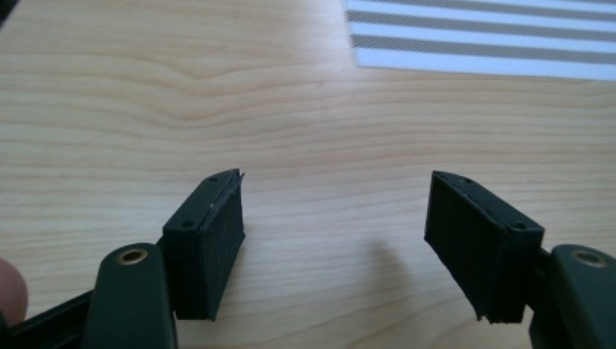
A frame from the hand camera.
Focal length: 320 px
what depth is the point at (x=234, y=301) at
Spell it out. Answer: one hundred two millimetres
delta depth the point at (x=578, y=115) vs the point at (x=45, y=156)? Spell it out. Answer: forty-eight millimetres
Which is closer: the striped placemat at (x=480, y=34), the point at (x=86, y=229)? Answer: the point at (x=86, y=229)
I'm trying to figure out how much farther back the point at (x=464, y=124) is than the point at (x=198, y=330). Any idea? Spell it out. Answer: fifty-six millimetres
